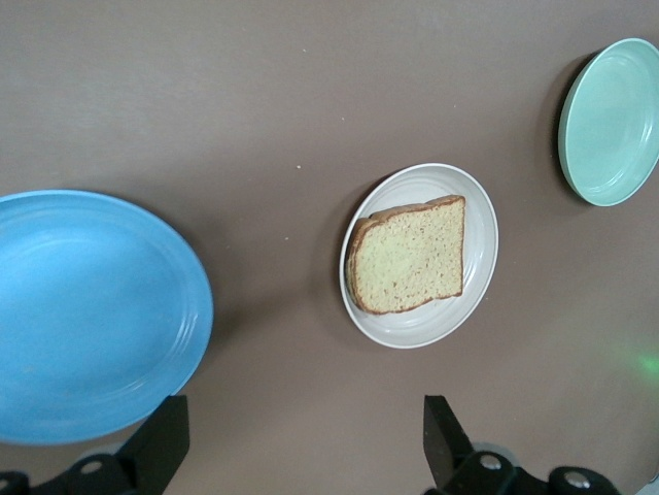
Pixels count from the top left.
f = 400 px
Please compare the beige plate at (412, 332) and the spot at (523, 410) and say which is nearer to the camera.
the beige plate at (412, 332)

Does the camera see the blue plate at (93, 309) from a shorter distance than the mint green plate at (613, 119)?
yes

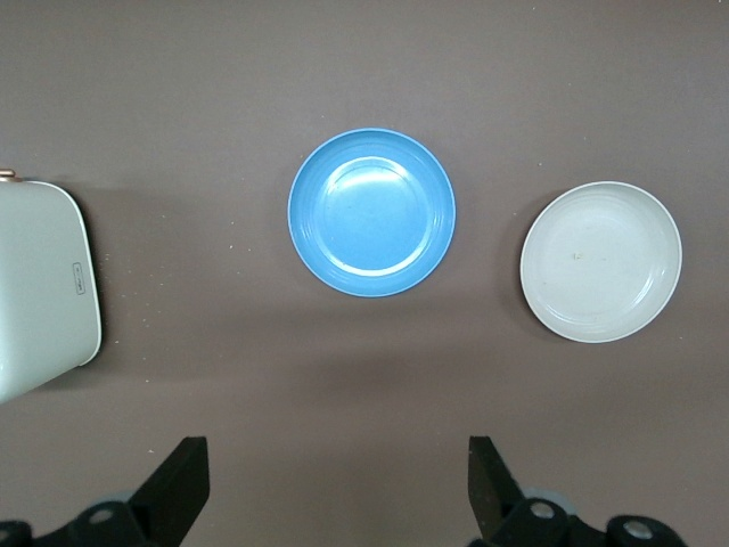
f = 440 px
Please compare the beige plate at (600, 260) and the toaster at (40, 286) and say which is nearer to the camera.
the toaster

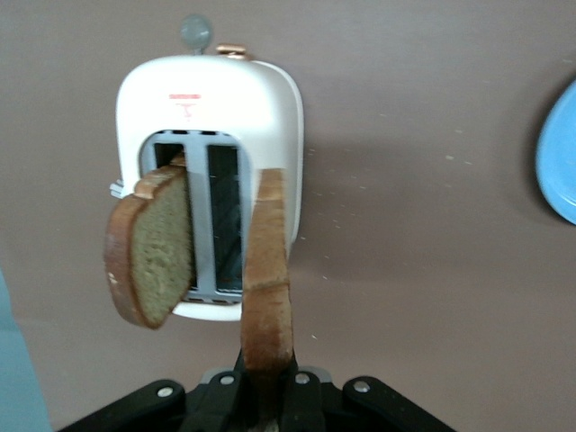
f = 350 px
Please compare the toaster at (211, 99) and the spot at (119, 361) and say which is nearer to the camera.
the toaster at (211, 99)

